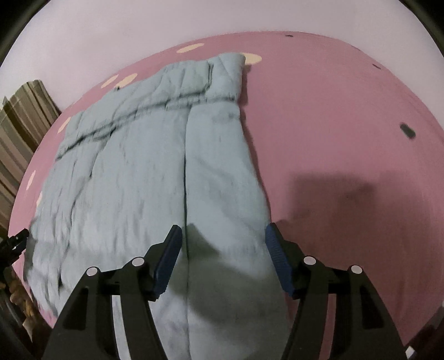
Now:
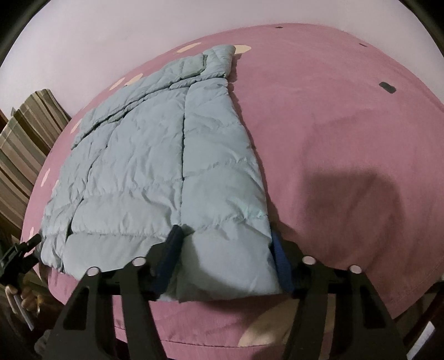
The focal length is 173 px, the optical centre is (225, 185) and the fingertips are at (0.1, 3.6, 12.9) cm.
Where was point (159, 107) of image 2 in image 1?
[153, 134]
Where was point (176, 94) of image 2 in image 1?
[175, 119]
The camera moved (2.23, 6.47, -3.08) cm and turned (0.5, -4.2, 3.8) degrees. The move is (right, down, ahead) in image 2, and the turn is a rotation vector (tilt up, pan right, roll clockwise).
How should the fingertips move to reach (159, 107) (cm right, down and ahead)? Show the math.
Same point in image 1: (153, 134)
Lens distortion: too large to triangulate
Depth ≈ 23.5 cm
Right of the camera ≈ -10.2 cm
Down from the camera ≈ -12.0 cm
Offset = (right, down, depth) − fingertips = (-10.2, -12.0, 23.5) − (0.1, 3.6, 12.9) = (-10.3, -15.6, 10.6) cm
Would the fingertips close on that exact spot? no
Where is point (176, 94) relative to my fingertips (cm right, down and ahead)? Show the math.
Same point in image 1: (175, 119)
Lens distortion: too large to triangulate
Depth ≈ 24.1 cm
Right of the camera ≈ -7.7 cm
Down from the camera ≈ -14.4 cm
Offset = (right, down, depth) − fingertips = (-7.7, -14.4, 24.1) − (0.1, 3.6, 12.9) = (-7.8, -18.0, 11.2) cm
Would the fingertips close on that exact spot? no
